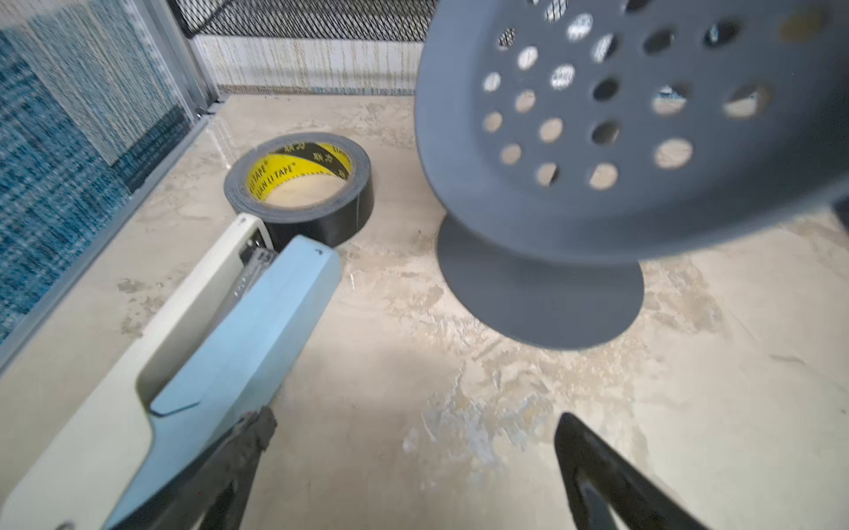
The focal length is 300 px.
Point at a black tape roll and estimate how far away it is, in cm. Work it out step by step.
Position in the image: (328, 221)
Endpoints: (227, 197), (372, 185)
Apparent size = sqrt((372 - 227)^2 + (197 - 185)^2) = 145 px
True size: about 10.1 cm
Distance from the camera = focal length * true size / apparent size = 300 * 10.1 / 145 = 20.9 cm
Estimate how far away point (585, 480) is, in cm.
8.4
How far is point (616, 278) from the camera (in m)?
0.20
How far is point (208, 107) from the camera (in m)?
0.39
